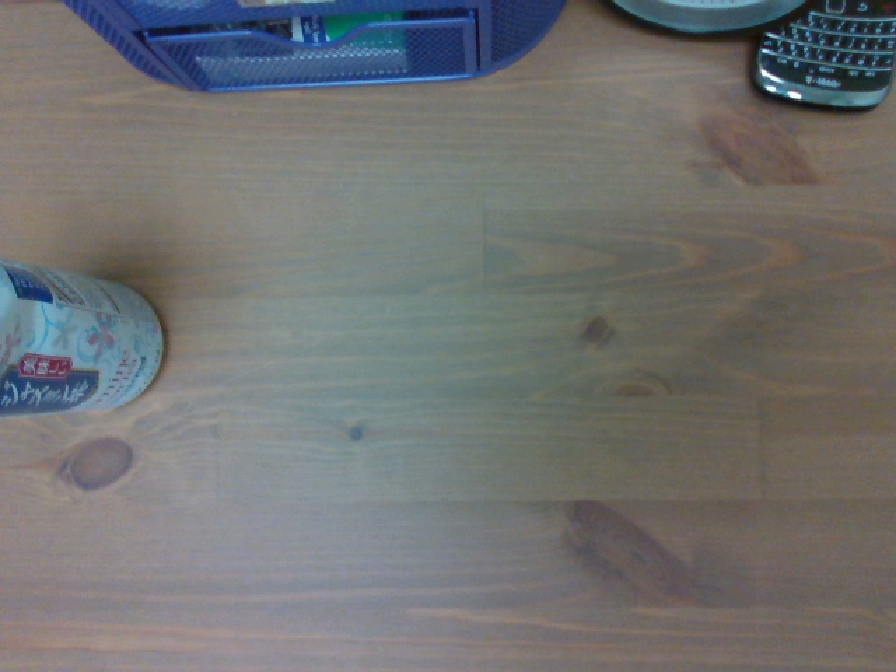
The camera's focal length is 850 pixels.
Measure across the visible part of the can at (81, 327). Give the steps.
True size ≈ 5.2 cm
Opposite edges: (81, 275), (81, 410)
Size in pixels = 410 - 275 = 135 px
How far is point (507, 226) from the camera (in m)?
0.375
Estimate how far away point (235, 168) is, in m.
0.380
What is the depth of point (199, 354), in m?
0.378
